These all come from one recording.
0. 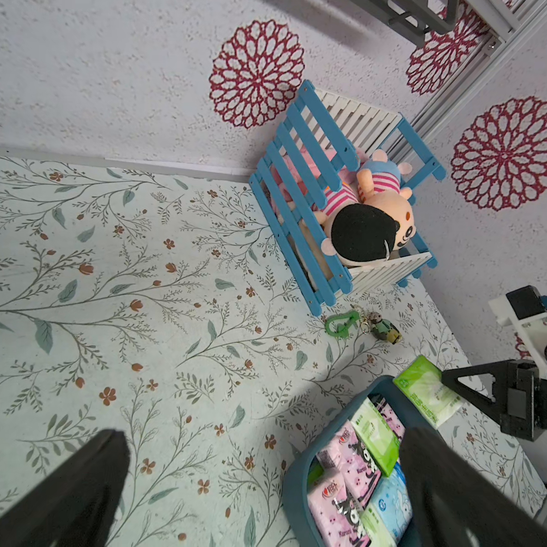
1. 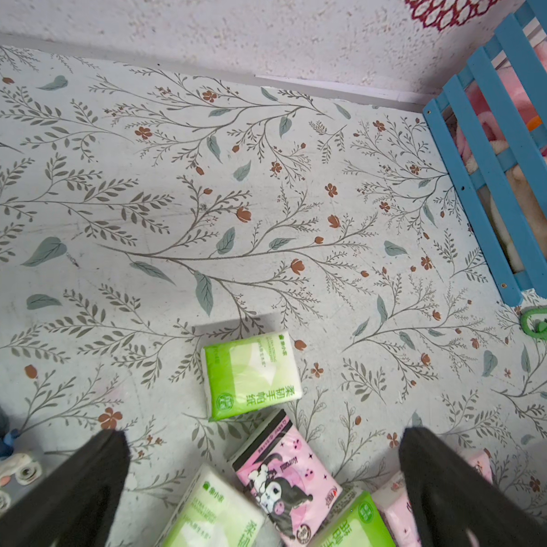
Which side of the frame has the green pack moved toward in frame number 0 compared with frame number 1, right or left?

Right.

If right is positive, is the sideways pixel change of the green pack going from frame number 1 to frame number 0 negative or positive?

Positive.

